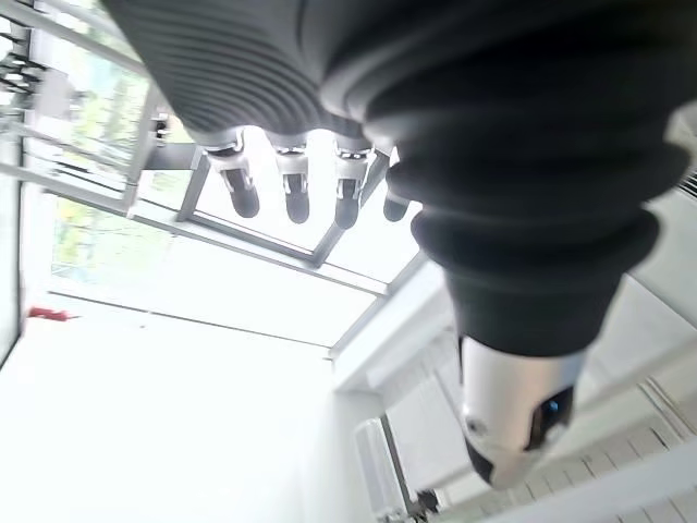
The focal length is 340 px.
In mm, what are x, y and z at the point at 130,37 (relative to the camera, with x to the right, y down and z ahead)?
(-45, -49, 66)

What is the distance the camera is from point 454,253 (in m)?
0.061

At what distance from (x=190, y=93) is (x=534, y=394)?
0.344 ft

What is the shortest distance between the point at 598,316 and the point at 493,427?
3.6 centimetres

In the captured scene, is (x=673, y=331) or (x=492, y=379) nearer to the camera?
(x=492, y=379)

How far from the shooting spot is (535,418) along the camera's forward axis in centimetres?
7.5

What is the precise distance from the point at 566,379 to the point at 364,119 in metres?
0.064

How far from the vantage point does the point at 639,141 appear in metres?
0.045

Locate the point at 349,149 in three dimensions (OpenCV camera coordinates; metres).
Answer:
(-0.003, -0.051, 0.131)

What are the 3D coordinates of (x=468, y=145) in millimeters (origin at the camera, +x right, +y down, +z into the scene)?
(17, -21, 51)

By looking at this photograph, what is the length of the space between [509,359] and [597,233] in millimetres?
28

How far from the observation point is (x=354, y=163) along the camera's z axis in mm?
143

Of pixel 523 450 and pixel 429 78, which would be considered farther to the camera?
pixel 523 450

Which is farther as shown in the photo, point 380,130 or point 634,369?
point 634,369

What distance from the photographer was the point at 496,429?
0.260 feet

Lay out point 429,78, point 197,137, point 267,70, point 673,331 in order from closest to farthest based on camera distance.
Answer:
point 429,78
point 267,70
point 197,137
point 673,331

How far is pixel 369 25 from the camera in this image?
46 mm

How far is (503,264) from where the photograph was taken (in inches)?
2.24

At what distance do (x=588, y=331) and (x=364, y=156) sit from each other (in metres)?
0.107

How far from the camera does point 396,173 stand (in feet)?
0.212

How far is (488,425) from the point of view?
8.0 cm

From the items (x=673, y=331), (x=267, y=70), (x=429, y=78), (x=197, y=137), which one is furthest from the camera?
(x=673, y=331)

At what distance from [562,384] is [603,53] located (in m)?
0.057
